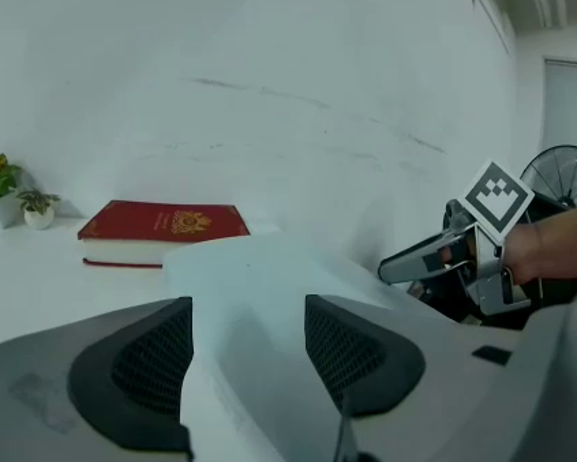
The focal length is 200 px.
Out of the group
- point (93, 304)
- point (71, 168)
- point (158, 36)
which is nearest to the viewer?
point (93, 304)

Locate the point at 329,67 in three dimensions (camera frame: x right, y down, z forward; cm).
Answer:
(11.8, -39.5, 41.6)

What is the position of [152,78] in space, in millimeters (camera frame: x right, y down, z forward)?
(-253, -289, 270)

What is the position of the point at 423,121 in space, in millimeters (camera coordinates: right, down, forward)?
(513, -375, 646)

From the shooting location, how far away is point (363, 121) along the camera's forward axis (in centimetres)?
53.0

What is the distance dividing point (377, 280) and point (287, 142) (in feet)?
1.15

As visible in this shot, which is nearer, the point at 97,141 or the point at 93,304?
the point at 93,304

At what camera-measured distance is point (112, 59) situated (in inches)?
8.43

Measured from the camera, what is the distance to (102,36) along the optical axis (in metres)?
0.18

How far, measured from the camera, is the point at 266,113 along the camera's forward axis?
40.7cm

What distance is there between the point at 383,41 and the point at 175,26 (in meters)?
0.57

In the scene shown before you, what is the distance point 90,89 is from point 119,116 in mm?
85

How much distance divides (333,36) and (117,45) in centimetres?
49.6

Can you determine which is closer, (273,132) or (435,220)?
(273,132)

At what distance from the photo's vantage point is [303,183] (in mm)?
529

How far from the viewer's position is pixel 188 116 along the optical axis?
33.8 centimetres

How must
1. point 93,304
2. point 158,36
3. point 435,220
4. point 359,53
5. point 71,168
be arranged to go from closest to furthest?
point 93,304, point 158,36, point 71,168, point 359,53, point 435,220

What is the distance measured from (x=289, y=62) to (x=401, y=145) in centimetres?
46.8

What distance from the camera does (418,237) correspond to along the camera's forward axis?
926 millimetres

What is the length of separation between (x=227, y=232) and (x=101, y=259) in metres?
0.21

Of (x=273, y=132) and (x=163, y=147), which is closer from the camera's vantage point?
(x=163, y=147)

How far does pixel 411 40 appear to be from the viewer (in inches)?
18.88

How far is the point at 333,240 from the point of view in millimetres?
673
